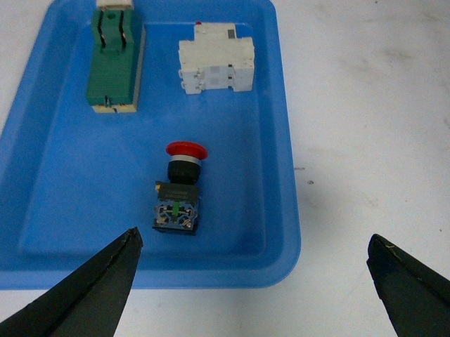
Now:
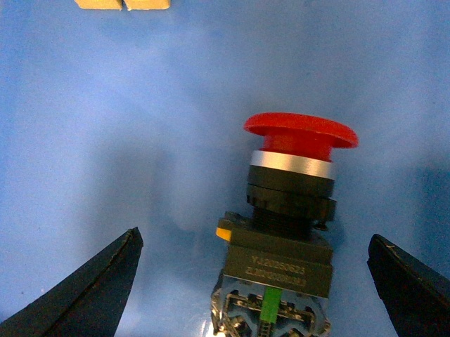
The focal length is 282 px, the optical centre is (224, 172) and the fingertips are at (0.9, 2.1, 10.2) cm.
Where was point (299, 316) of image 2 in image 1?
[186, 211]
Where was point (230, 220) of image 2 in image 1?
[159, 182]
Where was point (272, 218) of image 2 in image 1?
[176, 179]
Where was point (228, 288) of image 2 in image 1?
[159, 204]
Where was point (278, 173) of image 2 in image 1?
[177, 161]
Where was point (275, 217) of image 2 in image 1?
[177, 178]
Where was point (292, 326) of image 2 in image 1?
[183, 215]
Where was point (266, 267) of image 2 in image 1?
[173, 193]
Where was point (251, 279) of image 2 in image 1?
[167, 199]
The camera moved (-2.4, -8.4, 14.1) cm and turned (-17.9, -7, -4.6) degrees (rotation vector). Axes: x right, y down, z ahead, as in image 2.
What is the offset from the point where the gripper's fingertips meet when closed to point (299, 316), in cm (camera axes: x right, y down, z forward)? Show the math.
In image 1: (186, 211)
Lens distortion: small
Corrected for the turn = (186, 211) rotated by (17.9, 7, 4.6) degrees = (221, 120)
Parallax in y = 120 - 316 = -196 px
Pixels from centre = 120 - 172 = -52 px
Depth = (focal length * move down - pixels from centre * move ahead) / parallax = (282 * (-8.4) - (-52) * 14.1) / (-196) = (-2368.8 - (-733.2)) / (-196) = -1635.6 / (-196) = 8.3 cm
Right of the camera = (x - centre x) * depth / focal length = (299 - 224) * 8.3 / 282 = 2.2 cm
Down from the camera = (y - centre y) * depth / focal length = (316 - 172) * 8.3 / 282 = 4.2 cm
From the fingertips = (right, down, depth) - fingertips = (2.2, 4.2, 8.3) - (0.9, 2.1, 10.2) = (1.3, 2.1, -1.9) cm
Is that point where the fingertips would close? maybe
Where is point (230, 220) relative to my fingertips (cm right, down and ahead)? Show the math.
In image 1: (159, 182)
Lens distortion: small
Corrected for the turn = (159, 182) rotated by (17.9, 7, 4.6) degrees = (196, 88)
Parallax in y = 88 - 220 = -132 px
Pixels from centre = 88 - 172 = -84 px
Depth = (focal length * move down - pixels from centre * move ahead) / parallax = (282 * (-8.4) - (-84) * 14.1) / (-132) = (-2368.8 - (-1184.4)) / (-132) = -1184.4 / (-132) = 9.0 cm
Right of the camera = (x - centre x) * depth / focal length = (230 - 224) * 9.0 / 282 = 0.2 cm
Down from the camera = (y - centre y) * depth / focal length = (220 - 172) * 9.0 / 282 = 1.5 cm
From the fingertips = (right, down, depth) - fingertips = (0.2, 1.5, 9.0) - (0.9, 2.1, 10.2) = (-0.7, -0.6, -1.2) cm
Is that point where the fingertips would close? maybe
